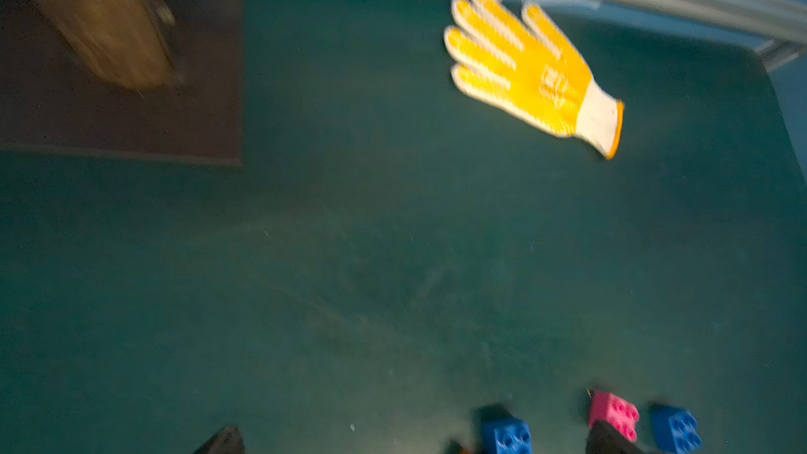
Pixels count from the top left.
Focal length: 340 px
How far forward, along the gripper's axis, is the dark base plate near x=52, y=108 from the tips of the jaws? 16.8 cm
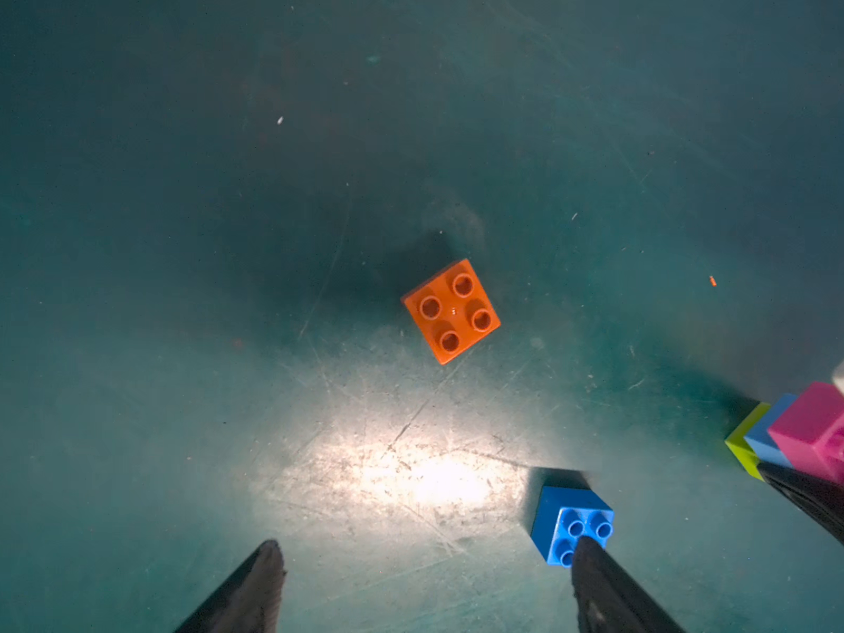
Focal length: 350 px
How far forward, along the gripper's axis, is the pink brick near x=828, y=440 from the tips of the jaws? 5.9 cm
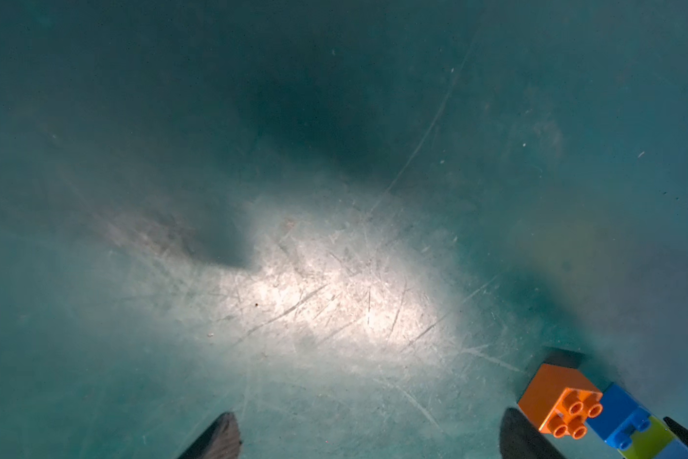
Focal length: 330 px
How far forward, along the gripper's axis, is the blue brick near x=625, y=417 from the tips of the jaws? 6.5 cm
